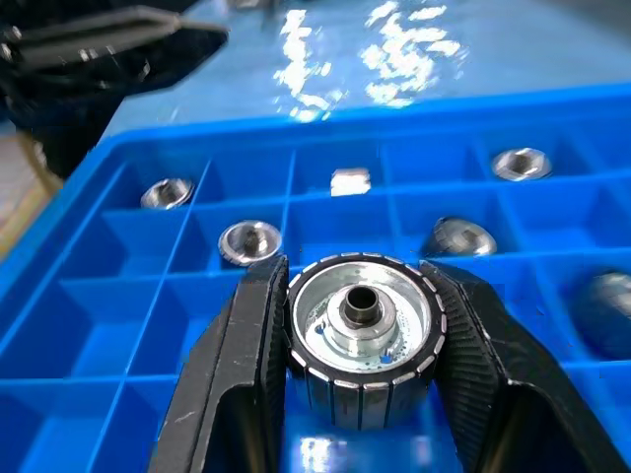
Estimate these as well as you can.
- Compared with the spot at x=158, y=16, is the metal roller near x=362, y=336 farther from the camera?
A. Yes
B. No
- B
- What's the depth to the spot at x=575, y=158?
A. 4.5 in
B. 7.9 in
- B
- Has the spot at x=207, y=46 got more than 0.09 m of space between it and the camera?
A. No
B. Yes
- B
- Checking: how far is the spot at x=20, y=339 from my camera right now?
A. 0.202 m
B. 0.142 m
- B
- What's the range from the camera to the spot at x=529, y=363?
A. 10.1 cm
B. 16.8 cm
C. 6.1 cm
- C
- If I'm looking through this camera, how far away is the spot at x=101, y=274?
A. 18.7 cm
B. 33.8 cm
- A
